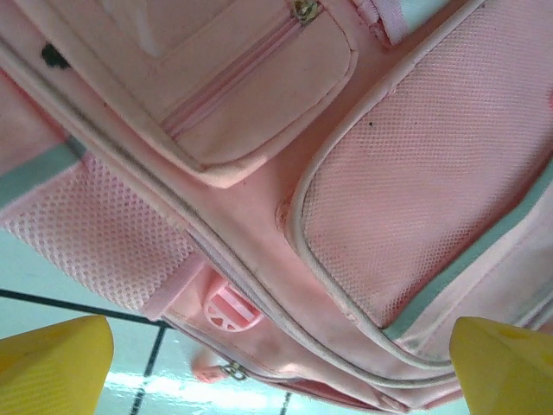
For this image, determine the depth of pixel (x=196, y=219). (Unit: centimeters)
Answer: 15.0
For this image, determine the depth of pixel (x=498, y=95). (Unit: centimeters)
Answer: 19.0
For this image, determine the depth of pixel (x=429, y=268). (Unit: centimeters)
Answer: 18.0
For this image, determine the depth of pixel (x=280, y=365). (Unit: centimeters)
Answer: 19.0
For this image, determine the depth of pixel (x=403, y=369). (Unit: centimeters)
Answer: 19.0
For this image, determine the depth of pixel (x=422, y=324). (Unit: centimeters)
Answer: 17.5
